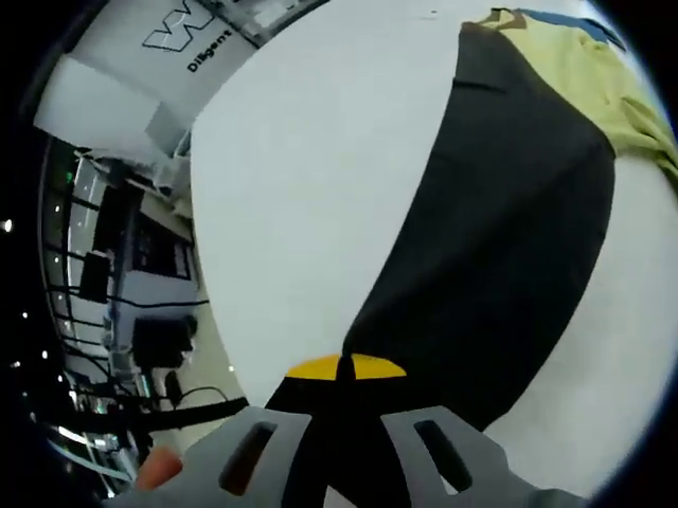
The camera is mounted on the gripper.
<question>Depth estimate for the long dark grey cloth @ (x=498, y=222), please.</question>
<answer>Estimated at 100 mm.</answer>
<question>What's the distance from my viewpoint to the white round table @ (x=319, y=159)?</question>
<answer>About 181 mm from the camera.</answer>
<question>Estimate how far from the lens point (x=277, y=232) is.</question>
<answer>Roughly 184 mm.</answer>
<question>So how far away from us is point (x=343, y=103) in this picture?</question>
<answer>That's 186 mm.</answer>
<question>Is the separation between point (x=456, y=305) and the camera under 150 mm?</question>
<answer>Yes.</answer>
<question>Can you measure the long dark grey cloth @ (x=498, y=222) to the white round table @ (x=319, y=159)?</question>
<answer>It comes to 147 mm.</answer>
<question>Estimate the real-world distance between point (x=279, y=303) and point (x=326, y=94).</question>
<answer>Somewhere around 219 mm.</answer>
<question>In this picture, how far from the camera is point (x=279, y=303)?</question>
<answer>It's about 166 mm away.</answer>
